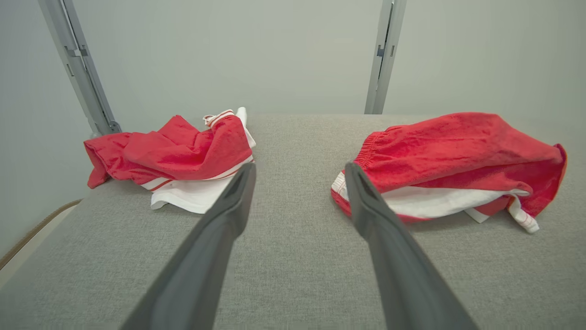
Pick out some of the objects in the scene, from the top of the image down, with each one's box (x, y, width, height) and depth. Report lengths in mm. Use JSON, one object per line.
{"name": "red and white garment", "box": [84, 107, 171, 107], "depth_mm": 274}
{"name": "red and white garment", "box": [331, 113, 236, 120], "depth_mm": 217}

